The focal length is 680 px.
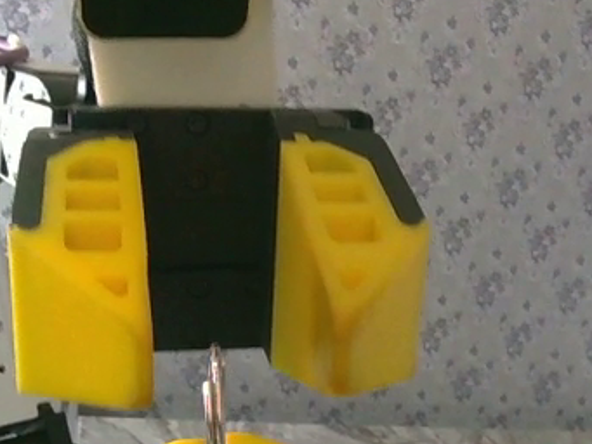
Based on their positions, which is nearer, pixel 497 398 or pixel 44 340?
pixel 44 340

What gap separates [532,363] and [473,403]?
0.09 metres

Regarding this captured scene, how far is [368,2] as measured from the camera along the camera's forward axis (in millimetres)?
746

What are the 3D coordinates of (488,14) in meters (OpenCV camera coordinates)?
(0.212, -0.232, 0.786)

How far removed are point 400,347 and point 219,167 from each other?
2.82 inches

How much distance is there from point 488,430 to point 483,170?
0.31 meters

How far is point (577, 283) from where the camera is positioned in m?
0.91

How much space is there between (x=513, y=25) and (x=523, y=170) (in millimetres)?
171

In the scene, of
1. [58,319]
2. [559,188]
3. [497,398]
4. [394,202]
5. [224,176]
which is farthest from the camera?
[497,398]

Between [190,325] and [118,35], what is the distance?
7.9cm

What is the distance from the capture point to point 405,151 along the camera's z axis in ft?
2.63

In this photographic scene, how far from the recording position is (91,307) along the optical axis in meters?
0.11

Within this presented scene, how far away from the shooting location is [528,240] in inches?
34.39

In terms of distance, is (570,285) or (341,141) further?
(570,285)

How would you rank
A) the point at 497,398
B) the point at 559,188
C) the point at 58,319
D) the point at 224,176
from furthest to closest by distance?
the point at 497,398, the point at 559,188, the point at 224,176, the point at 58,319

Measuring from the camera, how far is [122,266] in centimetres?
11.6

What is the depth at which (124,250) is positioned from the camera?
12.0cm

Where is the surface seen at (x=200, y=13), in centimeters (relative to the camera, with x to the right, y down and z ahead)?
(-2.4, -5.2, 16.7)

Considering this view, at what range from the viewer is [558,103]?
0.83m

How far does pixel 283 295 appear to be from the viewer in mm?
157

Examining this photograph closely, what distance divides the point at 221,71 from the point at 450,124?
0.67 meters

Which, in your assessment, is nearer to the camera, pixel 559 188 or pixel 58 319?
pixel 58 319

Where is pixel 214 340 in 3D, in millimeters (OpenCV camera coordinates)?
(-23, 33, 188)
